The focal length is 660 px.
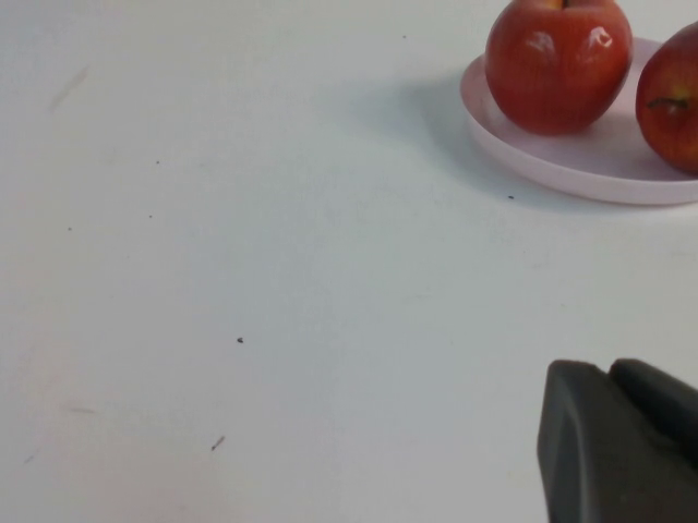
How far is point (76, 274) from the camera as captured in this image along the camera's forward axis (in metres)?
0.321

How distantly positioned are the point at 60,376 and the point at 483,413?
171mm

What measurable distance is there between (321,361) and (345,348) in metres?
0.012

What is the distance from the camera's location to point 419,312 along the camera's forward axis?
0.292 m

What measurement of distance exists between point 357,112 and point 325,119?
0.022m

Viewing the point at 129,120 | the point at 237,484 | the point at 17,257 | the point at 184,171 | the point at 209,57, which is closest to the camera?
the point at 237,484

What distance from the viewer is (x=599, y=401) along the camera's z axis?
9.6cm

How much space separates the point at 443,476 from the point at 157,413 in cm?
11.1

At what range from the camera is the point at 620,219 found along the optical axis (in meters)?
0.335

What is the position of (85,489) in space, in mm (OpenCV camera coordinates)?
(-91, 77, 234)

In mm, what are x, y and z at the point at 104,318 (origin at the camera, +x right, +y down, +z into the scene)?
(-108, 22, 297)

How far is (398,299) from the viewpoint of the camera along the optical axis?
0.298m

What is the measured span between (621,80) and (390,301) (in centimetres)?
18.6

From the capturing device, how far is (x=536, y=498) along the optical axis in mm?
224

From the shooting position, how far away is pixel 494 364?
0.880 ft

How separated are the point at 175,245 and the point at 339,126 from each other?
0.464 ft

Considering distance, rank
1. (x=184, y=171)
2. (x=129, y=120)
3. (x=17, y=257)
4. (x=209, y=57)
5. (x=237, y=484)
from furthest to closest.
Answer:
(x=209, y=57), (x=129, y=120), (x=184, y=171), (x=17, y=257), (x=237, y=484)

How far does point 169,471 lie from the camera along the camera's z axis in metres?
0.237

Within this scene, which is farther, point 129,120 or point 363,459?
point 129,120

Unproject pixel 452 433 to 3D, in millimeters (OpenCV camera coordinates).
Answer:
(40, 60, 245)

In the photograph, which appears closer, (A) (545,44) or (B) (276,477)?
(B) (276,477)

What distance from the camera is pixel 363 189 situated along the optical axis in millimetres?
365

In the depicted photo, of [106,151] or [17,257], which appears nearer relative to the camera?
[17,257]
